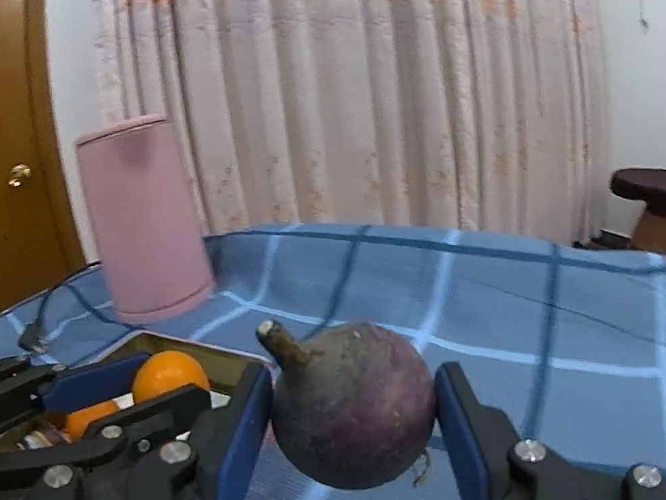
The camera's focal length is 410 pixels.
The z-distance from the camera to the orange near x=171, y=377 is 16 centimetres.
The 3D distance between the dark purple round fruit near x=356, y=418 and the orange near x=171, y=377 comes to 10 centimetres.
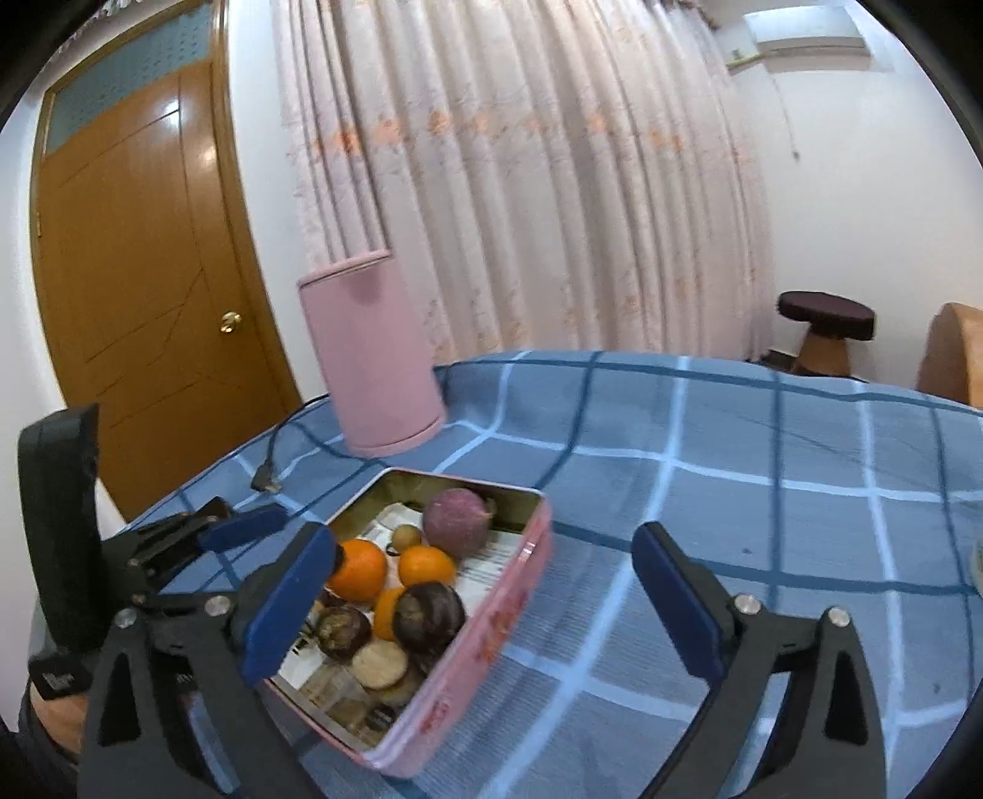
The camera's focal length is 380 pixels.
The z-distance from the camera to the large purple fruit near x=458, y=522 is 25 centimetres.
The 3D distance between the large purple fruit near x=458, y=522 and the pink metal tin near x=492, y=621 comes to 8 centimetres.
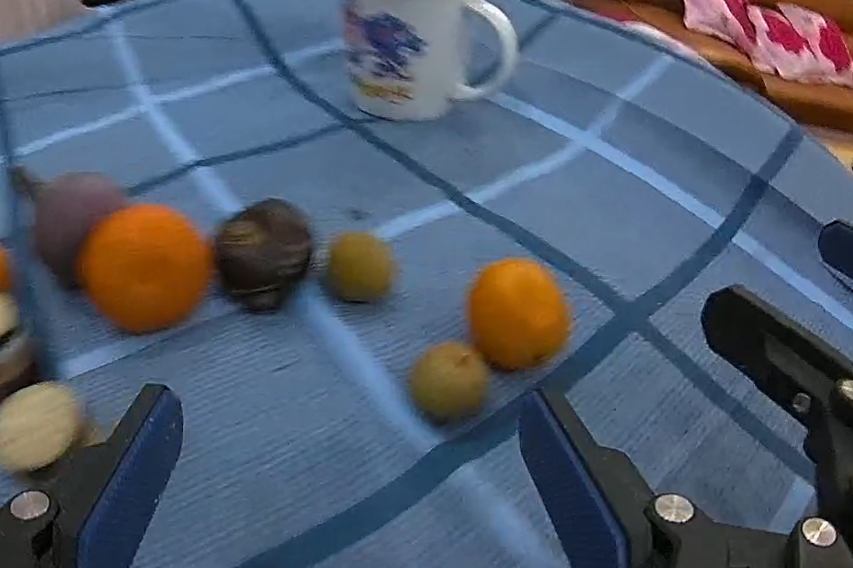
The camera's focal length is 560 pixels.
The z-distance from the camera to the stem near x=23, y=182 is 20 centimetres.
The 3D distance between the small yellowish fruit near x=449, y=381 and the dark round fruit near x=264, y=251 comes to 9 centimetres.
